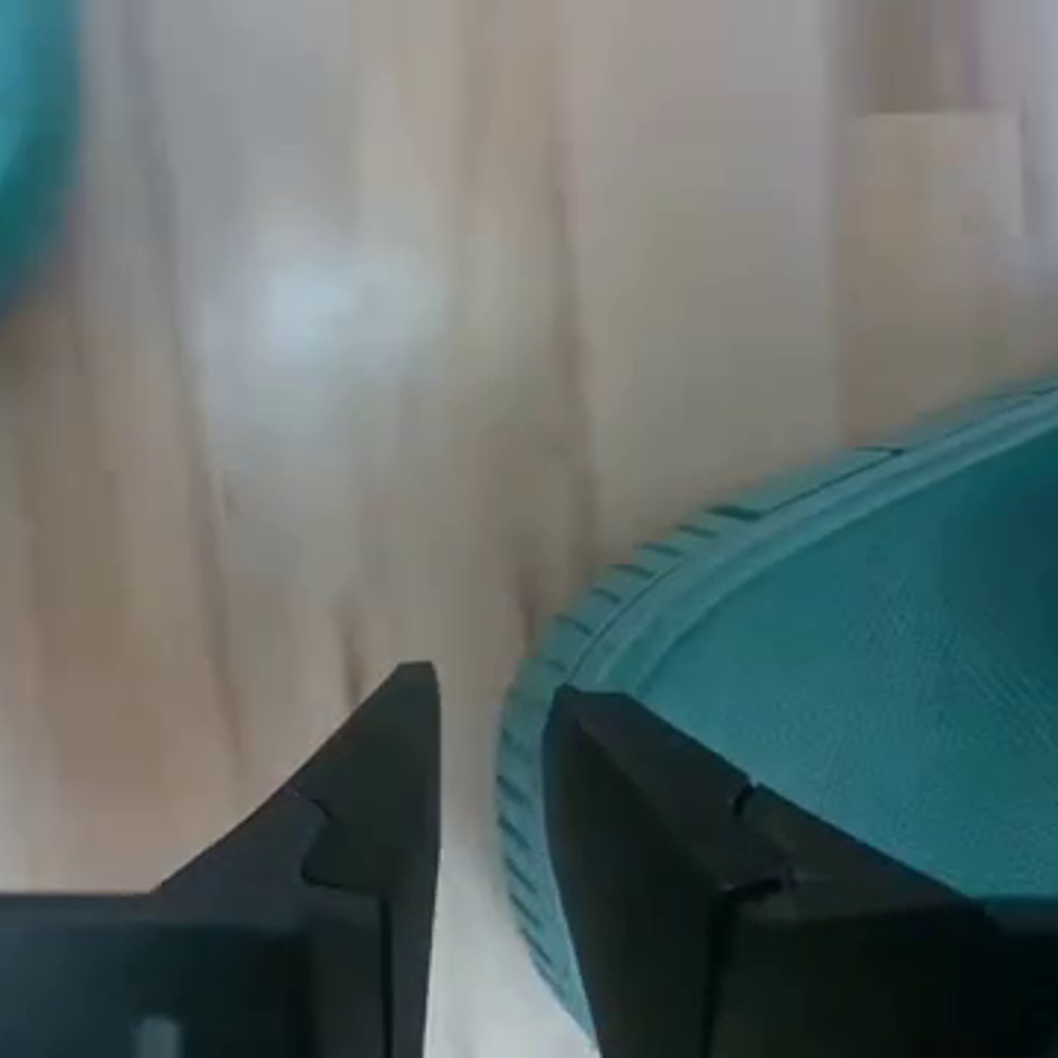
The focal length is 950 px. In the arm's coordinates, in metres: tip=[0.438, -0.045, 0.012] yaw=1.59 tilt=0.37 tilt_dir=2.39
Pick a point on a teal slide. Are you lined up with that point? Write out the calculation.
Teal slide: at (985, 615)
Where the gripper would land: (426, 650)
Error right in the image ~ 0.081 m
Error up in the image ~ 0.004 m
Image right, in the arm's axes = (cos(yaw), sin(yaw)) = (cos(1.59), sin(1.59)) = (-0.019, 1.000)
Image up, in the arm's axes = (-sin(yaw), cos(yaw)) = (-1.000, -0.019)
Move = error right * image right + error up * image up = 0.081 * (-0.019, 1.000) + 0.004 * (-1.000, -0.019) = (-0.006, 0.081) m
Goal = tip + move = (0.438, -0.045) + (-0.006, 0.081) = (0.432, 0.036) m
Distance to move = sqrt((-0.006)**2 + 0.081**2) = 0.081 m
Lined up (within 0.02 m)? 0.081 >= 0.02, so no
